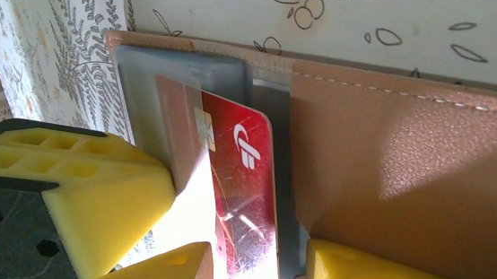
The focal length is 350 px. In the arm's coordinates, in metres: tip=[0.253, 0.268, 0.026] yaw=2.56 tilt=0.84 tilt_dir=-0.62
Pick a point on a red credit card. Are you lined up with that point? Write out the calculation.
Red credit card: at (245, 178)
Where the gripper would land if it went straight down: (269, 250)
Error right in the image: about -0.007 m
Error up in the image: about 0.020 m
Image right, in the arm's axes = (cos(yaw), sin(yaw)) = (cos(2.56), sin(2.56)) = (-0.836, 0.549)
Image up, in the arm's axes = (-sin(yaw), cos(yaw)) = (-0.549, -0.836)
Move = error right * image right + error up * image up = -0.007 * (-0.836, 0.549) + 0.020 * (-0.549, -0.836) = (-0.005, -0.021) m
Target = tip + move = (0.253, 0.268) + (-0.005, -0.021) = (0.248, 0.247) m
Distance to move = sqrt((-0.005)^2 + (-0.021)^2) = 0.022 m
Lined up (within 0.02 m)? 0.022 >= 0.02, so no
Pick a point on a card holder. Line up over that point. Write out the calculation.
Card holder: at (414, 169)
Where the gripper would land if it went straight down: (269, 250)
Error right in the image: about 0.031 m
Error up in the image: about 0.035 m
Image right, in the arm's axes = (cos(yaw), sin(yaw)) = (cos(2.56), sin(2.56)) = (-0.836, 0.549)
Image up, in the arm's axes = (-sin(yaw), cos(yaw)) = (-0.549, -0.836)
Move = error right * image right + error up * image up = 0.031 * (-0.836, 0.549) + 0.035 * (-0.549, -0.836) = (-0.045, -0.012) m
Target = tip + move = (0.253, 0.268) + (-0.045, -0.012) = (0.208, 0.256) m
Distance to move = sqrt((-0.045)^2 + (-0.012)^2) = 0.047 m
Lined up before the move (within 0.02 m)? 0.047 >= 0.02, so no
